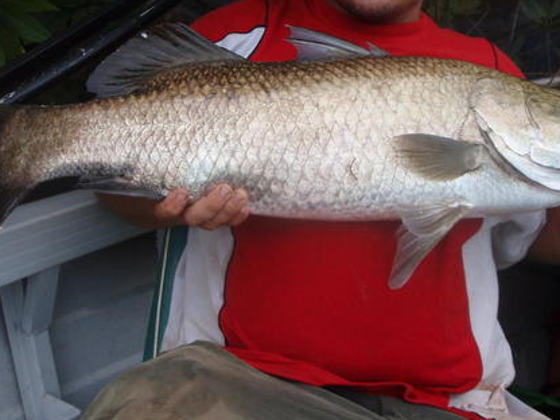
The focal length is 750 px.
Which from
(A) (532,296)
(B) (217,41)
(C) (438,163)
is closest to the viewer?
(C) (438,163)

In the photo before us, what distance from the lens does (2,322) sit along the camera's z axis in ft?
7.69

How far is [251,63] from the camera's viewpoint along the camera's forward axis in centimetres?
187

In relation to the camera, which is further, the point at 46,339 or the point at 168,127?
the point at 46,339

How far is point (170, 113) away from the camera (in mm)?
1795

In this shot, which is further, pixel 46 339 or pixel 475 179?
pixel 46 339

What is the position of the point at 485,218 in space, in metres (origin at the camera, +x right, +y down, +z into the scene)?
(0.58, 0.02, 2.13)

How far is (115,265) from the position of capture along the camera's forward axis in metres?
2.65

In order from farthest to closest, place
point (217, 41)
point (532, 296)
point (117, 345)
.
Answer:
point (532, 296), point (117, 345), point (217, 41)

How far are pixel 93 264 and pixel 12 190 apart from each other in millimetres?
850

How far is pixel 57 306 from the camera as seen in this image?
2525 mm

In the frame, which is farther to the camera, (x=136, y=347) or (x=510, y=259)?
(x=136, y=347)

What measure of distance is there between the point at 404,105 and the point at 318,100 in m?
0.21

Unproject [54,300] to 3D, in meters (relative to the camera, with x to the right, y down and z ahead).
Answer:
(-0.70, 0.28, 2.36)

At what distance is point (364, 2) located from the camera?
2.16 metres

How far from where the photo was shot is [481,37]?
252 centimetres

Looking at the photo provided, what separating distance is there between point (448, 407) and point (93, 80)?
1278mm

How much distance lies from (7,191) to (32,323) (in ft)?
2.29

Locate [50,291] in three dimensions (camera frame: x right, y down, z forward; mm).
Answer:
(-701, 248, 2308)

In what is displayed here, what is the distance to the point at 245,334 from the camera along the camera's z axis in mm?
2023

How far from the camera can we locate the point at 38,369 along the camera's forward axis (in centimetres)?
243

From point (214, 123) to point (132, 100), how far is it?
0.21 meters

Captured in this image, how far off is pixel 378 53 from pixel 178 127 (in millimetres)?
571
